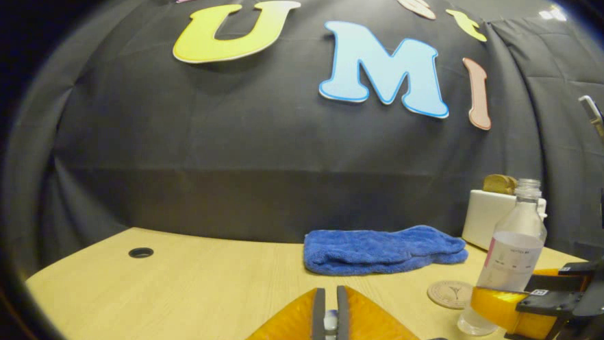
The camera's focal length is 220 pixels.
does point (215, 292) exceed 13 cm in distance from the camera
yes
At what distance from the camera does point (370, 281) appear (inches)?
12.3 in.
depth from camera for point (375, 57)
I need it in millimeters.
About 517 mm from the camera.
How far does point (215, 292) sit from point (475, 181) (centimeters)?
Estimated: 75.4 cm.
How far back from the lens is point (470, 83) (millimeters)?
About 535 mm.
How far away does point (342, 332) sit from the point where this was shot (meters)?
0.069 m from the camera.
